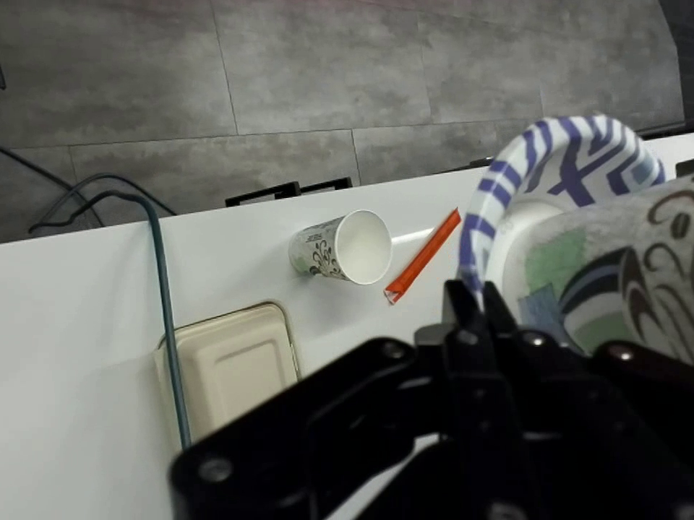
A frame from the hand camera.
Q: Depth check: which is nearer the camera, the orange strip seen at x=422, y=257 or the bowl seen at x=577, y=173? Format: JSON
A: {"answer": "bowl"}
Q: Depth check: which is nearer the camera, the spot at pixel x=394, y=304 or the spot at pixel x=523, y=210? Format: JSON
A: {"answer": "spot at pixel x=523, y=210"}
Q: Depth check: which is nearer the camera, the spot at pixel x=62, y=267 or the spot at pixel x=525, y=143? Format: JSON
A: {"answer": "spot at pixel x=525, y=143"}
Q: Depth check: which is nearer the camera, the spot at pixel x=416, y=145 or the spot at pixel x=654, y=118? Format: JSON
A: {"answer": "spot at pixel x=416, y=145"}
